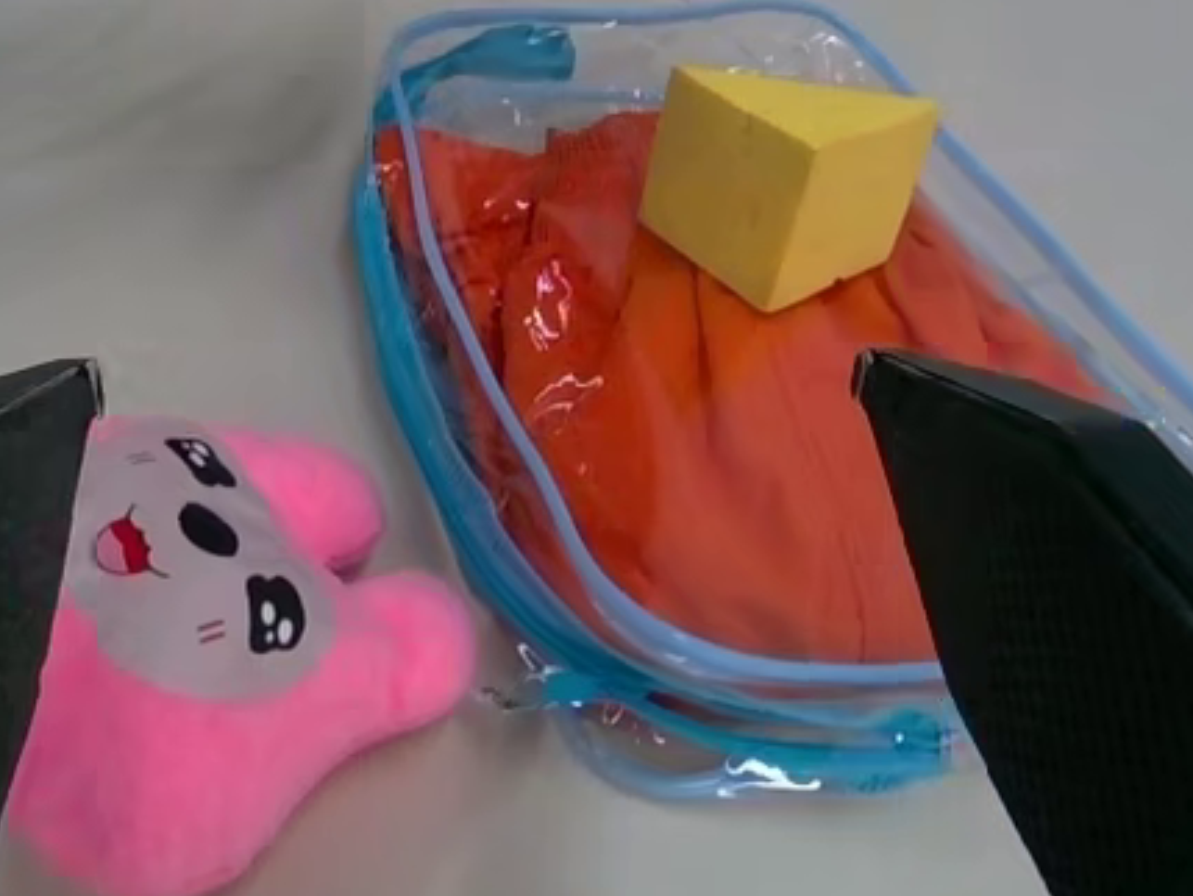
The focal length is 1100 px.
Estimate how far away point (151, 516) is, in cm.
19.7
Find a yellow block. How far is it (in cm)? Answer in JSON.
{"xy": [782, 179], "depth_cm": 26.4}
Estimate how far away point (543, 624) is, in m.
0.218
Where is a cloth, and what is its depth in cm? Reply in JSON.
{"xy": [696, 424], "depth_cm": 25.5}
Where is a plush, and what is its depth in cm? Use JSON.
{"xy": [221, 666], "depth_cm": 18.2}
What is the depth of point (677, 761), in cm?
22.2
